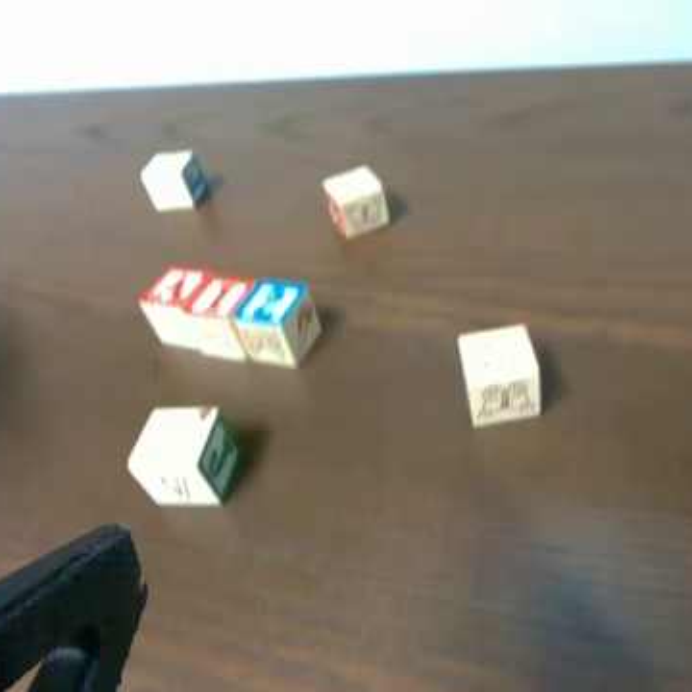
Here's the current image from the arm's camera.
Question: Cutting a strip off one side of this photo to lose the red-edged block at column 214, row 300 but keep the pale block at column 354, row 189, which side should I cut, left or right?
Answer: Left.

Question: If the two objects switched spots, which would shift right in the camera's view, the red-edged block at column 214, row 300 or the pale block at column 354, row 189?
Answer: The red-edged block.

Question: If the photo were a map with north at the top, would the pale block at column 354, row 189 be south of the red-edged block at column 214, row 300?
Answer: No.

